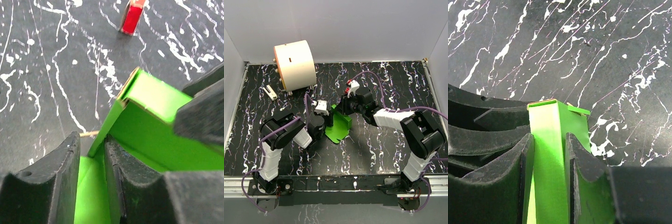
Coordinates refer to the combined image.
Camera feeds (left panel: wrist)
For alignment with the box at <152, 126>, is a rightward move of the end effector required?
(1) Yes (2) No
(1)
